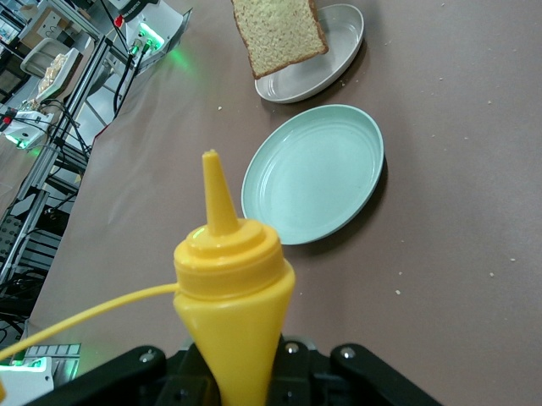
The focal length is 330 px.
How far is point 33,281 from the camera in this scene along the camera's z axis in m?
1.330

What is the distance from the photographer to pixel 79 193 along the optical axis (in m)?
0.892

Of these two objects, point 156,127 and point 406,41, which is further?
point 156,127

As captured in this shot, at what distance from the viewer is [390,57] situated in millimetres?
447

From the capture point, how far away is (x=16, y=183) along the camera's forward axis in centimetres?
141.0

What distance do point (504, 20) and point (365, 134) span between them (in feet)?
0.653

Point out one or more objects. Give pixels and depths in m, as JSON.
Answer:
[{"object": "bottle", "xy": [233, 279], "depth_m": 0.104}]

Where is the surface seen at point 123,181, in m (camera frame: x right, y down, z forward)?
(-0.350, -0.054, 0.762)

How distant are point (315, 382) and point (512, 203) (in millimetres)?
273

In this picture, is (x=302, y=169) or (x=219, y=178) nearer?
(x=219, y=178)

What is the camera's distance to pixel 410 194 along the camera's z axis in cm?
34.0

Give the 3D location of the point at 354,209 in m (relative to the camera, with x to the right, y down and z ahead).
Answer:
(0.085, 0.005, 0.345)

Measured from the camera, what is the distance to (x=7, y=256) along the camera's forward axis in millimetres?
1286

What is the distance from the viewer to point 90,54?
1840 mm

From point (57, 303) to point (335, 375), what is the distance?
75.3 cm

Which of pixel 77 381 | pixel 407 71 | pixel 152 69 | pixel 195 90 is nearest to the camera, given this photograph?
pixel 77 381

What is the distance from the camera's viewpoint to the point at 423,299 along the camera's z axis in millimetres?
288

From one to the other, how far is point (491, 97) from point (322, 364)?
1.146 ft
